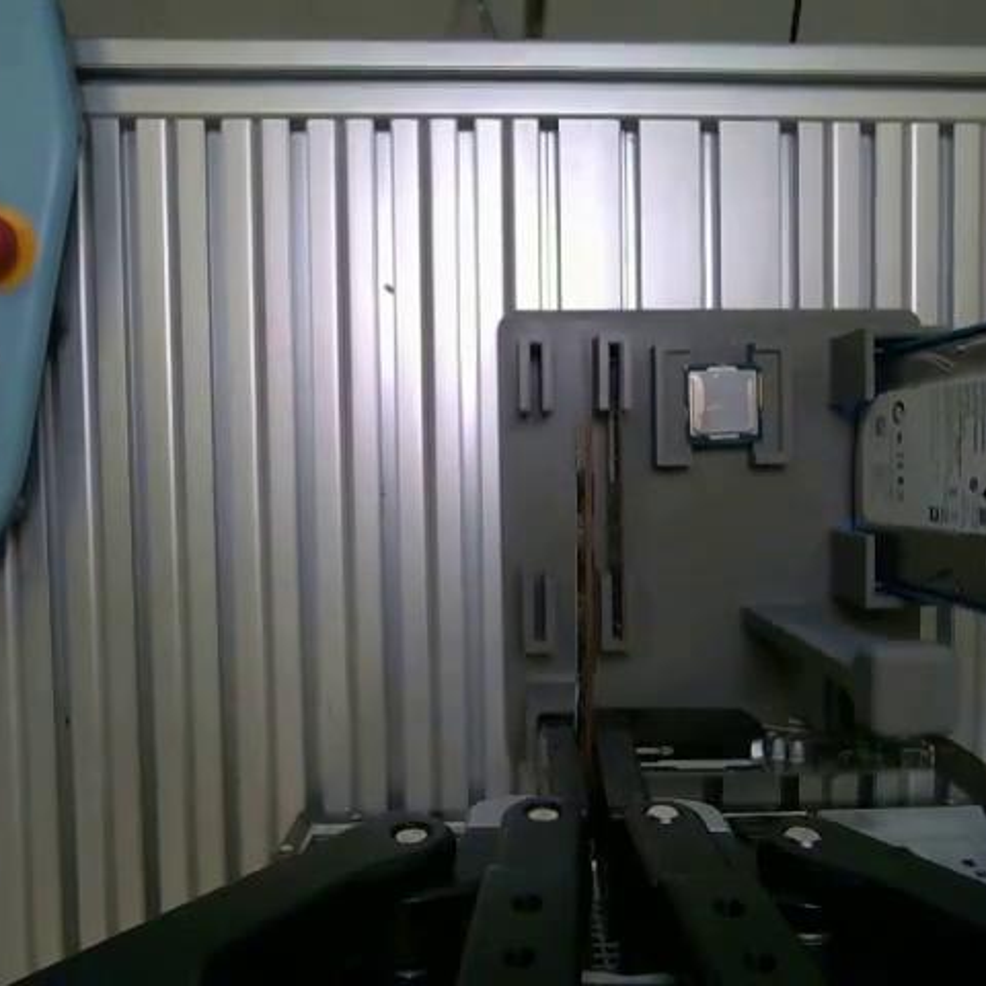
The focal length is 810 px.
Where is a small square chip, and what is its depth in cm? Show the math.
Location: (719, 391)
Opposite edges: (723, 366), (723, 442)
Size in the image = 442 − 366 = 76 px
True size ≈ 3.5 cm
Distance from the camera = focal length × true size ÷ size in the image = 810 × 3.5 ÷ 76 = 37.3 cm
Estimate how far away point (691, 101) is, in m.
0.389
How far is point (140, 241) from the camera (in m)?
0.380
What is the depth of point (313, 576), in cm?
39.0
